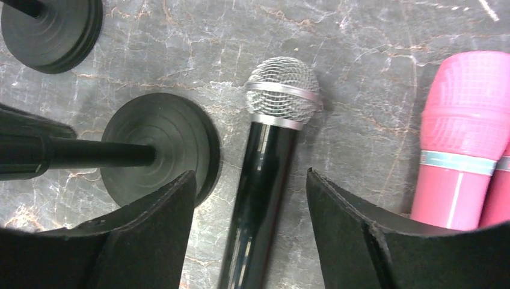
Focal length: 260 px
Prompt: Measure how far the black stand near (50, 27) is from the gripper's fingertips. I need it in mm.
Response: 250 millimetres

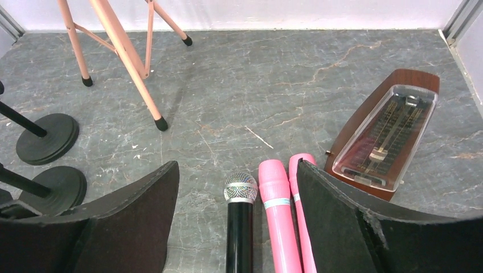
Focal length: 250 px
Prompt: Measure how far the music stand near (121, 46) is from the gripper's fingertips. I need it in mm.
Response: 325 millimetres

